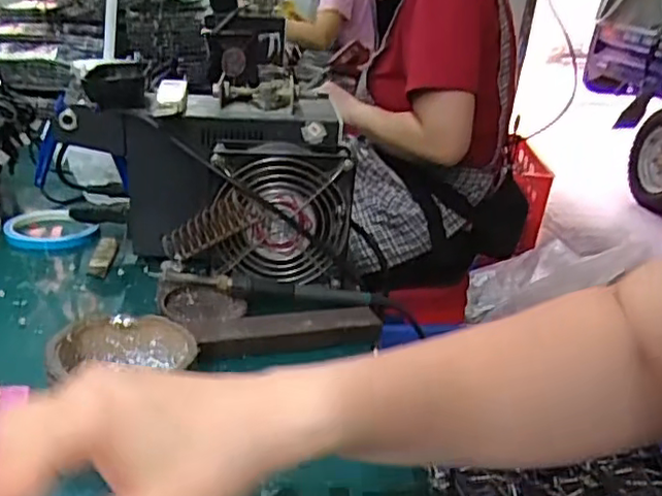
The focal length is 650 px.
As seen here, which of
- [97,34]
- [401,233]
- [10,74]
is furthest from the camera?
[401,233]

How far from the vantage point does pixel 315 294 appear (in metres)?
0.545

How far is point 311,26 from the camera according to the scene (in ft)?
6.468

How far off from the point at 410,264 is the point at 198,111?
2.204ft

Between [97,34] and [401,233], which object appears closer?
[97,34]

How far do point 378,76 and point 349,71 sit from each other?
18.6cm

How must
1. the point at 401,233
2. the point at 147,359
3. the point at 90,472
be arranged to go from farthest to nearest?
the point at 401,233 > the point at 147,359 > the point at 90,472

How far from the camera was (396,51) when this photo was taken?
1.182 m

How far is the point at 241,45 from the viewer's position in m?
1.411

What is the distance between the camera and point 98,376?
0.816 feet

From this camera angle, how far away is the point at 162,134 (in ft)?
1.743

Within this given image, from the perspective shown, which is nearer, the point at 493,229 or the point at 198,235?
the point at 198,235

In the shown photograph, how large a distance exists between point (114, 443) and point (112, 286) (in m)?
0.339

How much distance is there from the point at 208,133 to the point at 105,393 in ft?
1.154

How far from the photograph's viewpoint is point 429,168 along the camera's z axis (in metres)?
1.083

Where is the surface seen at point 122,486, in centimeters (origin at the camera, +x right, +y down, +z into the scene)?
(-7.8, 8.9, 23.0)

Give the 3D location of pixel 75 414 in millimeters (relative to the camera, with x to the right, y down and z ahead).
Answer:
(-96, 62, 233)

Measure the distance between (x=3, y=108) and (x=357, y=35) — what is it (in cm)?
180.8

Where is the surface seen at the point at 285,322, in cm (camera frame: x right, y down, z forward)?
(-3.5, 5.7, 48.9)

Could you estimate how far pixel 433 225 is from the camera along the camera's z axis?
1151mm

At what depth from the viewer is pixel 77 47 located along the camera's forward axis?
1001 millimetres

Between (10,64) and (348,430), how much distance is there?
84.3cm

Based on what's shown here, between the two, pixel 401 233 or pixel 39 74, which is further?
pixel 401 233
